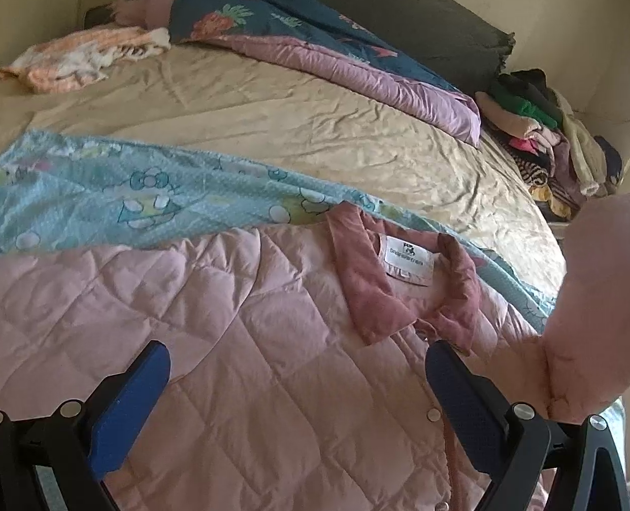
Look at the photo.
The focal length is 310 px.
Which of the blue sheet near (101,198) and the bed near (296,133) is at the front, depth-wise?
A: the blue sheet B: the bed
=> A
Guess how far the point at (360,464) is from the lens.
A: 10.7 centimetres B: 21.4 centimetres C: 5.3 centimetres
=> B
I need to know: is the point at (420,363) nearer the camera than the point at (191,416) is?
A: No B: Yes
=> A
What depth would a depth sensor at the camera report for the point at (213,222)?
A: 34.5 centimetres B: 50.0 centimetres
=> A
